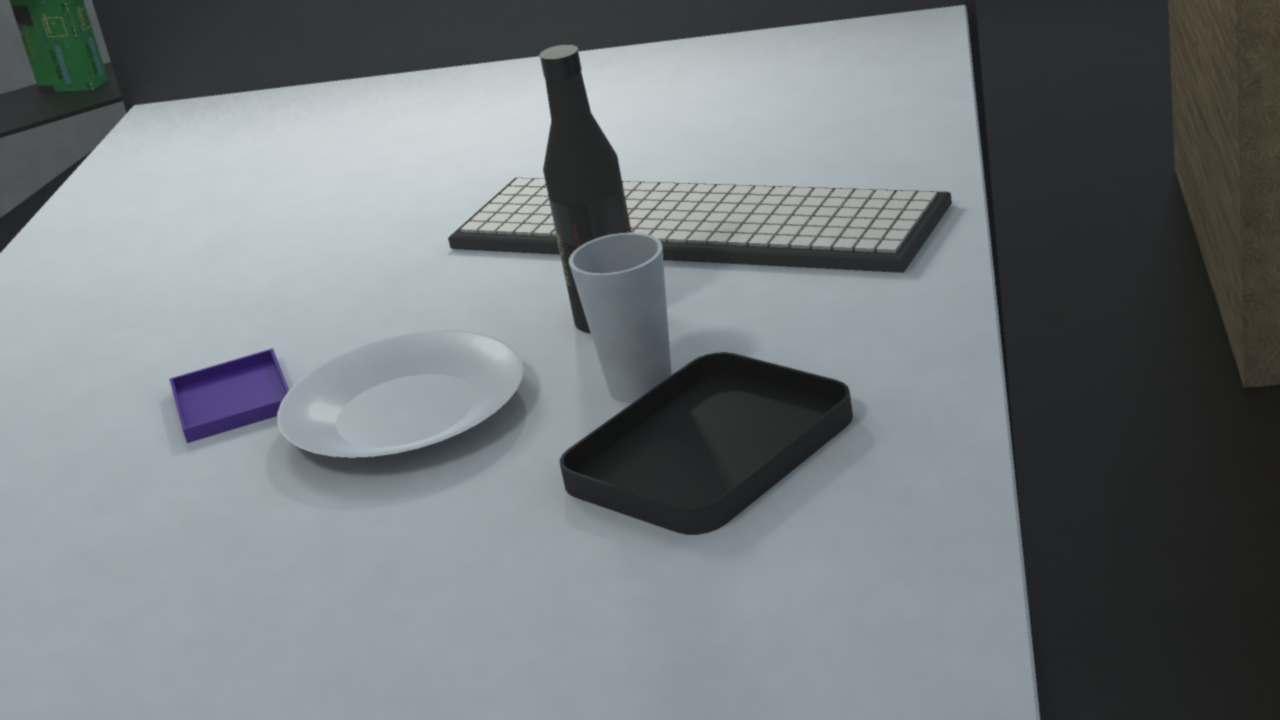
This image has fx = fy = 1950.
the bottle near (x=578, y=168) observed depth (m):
1.51
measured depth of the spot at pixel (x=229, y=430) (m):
1.54
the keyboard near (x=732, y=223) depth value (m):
1.68
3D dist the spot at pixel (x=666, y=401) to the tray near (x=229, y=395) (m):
0.38
